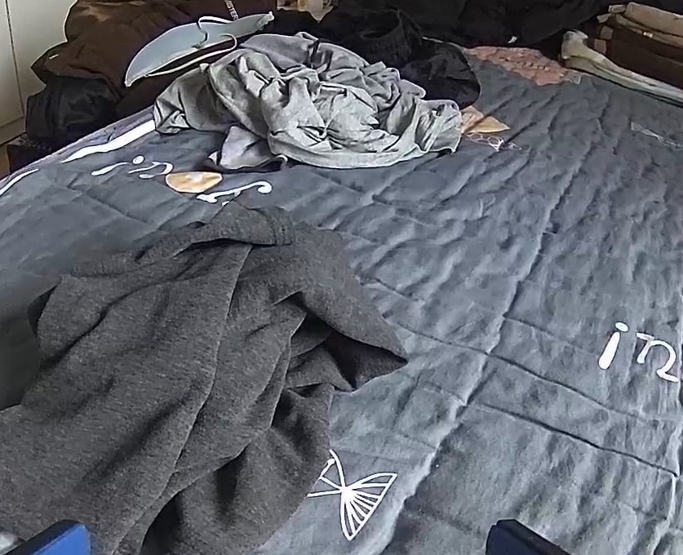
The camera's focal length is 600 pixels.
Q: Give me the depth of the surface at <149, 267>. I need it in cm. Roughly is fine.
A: 37 centimetres from the camera.
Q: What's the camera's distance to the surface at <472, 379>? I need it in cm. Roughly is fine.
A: It's about 43 centimetres away.
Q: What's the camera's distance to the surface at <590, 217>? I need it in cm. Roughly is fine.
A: 67 centimetres from the camera.
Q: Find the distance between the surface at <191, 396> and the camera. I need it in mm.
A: It's about 320 millimetres away.
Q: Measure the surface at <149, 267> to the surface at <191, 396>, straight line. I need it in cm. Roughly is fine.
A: Around 10 centimetres, point to point.
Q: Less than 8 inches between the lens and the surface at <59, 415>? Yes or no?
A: No.
